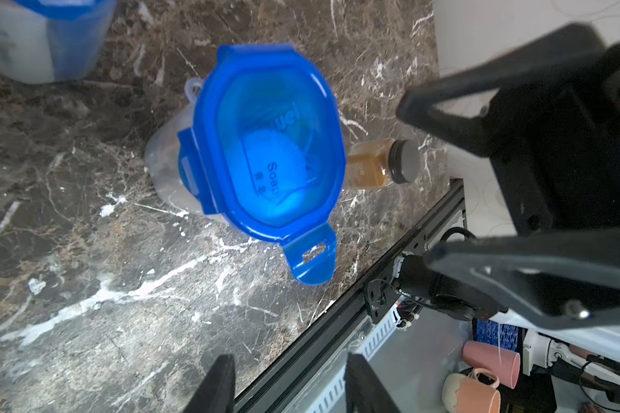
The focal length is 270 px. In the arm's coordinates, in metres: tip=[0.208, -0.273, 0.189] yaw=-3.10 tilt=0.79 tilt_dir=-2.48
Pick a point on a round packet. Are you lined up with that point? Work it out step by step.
Round packet: pixel (266, 170)
Spot straight below the gripper: (156, 271)
Offset right in the image: about 0.012 m
Offset up in the image: about 0.069 m
Image right, in the arm's axes = (cos(yaw), sin(yaw)) = (cos(-3.10), sin(-3.10)) = (-0.999, -0.042)
Image up, in the arm's axes = (-sin(yaw), cos(yaw)) = (0.042, -0.999)
Move = offset right * image right + offset up * image up = 0.012 * (-0.999, -0.042) + 0.069 * (0.042, -0.999) = (-0.009, -0.069) m
Goal = tip + move = (0.208, -0.273) + (-0.009, -0.069) = (0.199, -0.342) m
Distance to move = sqrt((-0.009)^2 + (-0.069)^2) = 0.070 m
Lined up (within 0.02 m)? 0.070 >= 0.02, so no
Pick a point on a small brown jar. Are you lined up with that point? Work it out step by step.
Small brown jar: pixel (380, 166)
Spot straight below the gripper: (156, 271)
Offset right in the image: about 0.200 m
Offset up in the image: about 0.090 m
Image right, in the arm's axes = (cos(yaw), sin(yaw)) = (cos(-3.10), sin(-3.10)) = (-0.999, -0.042)
Image up, in the arm's axes = (-sin(yaw), cos(yaw)) = (0.042, -0.999)
Move = offset right * image right + offset up * image up = 0.200 * (-0.999, -0.042) + 0.090 * (0.042, -0.999) = (-0.196, -0.098) m
Goal = tip + move = (0.208, -0.273) + (-0.196, -0.098) = (0.012, -0.371) m
Distance to move = sqrt((-0.196)^2 + (-0.098)^2) = 0.219 m
Lined up (within 0.02 m)? 0.219 >= 0.02, so no
